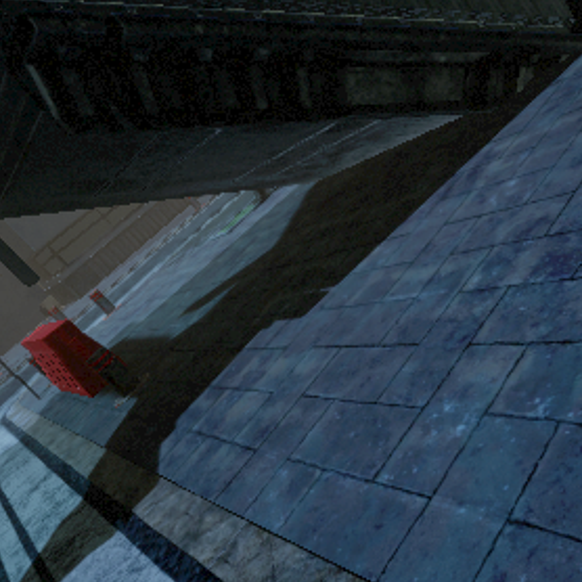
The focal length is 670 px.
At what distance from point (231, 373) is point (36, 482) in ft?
10.0

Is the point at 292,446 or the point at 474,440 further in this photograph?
the point at 292,446

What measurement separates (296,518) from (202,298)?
5992mm

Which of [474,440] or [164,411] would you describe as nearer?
[474,440]

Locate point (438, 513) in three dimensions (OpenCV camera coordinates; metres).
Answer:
(0.56, 0.82, 2.51)

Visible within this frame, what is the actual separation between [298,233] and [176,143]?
2403 mm

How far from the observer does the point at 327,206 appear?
27.1ft

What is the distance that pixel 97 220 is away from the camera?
77.6 feet

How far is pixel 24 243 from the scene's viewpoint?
2285 cm

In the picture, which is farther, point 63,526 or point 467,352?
point 63,526

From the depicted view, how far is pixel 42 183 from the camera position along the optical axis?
6.83 meters

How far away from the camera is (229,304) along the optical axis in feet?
25.1

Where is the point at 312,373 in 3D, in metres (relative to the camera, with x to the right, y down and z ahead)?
(0.17, 0.52, 4.41)

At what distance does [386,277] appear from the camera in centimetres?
485

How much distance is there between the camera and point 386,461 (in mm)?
3026

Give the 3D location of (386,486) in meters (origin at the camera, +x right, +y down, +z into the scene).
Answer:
(0.42, 0.82, 2.88)

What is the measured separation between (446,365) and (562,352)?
70cm

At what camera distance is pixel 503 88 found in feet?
20.7

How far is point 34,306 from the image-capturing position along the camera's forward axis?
26250 millimetres

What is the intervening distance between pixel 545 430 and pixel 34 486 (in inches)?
243

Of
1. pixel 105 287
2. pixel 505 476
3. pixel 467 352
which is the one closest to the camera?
pixel 505 476

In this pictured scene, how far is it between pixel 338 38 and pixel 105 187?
3826 millimetres

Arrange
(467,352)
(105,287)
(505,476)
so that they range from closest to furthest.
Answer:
(505,476) < (467,352) < (105,287)
